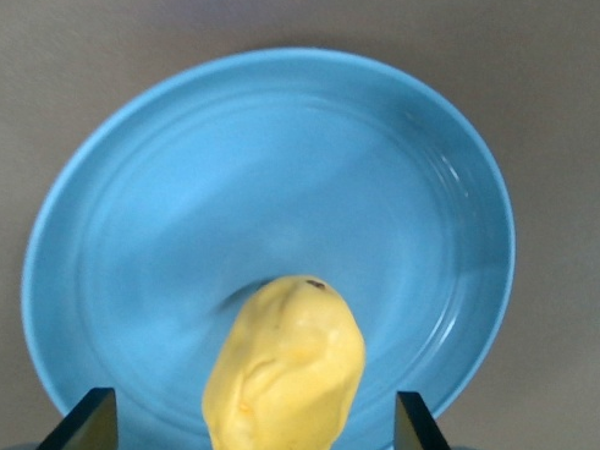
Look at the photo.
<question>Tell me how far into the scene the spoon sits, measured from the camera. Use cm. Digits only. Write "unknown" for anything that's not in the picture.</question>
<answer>unknown</answer>
<question>Depth to the surface at column 545, row 388, please. Use cm. Digits only.</question>
<answer>28</answer>
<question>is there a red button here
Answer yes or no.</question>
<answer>No.</answer>
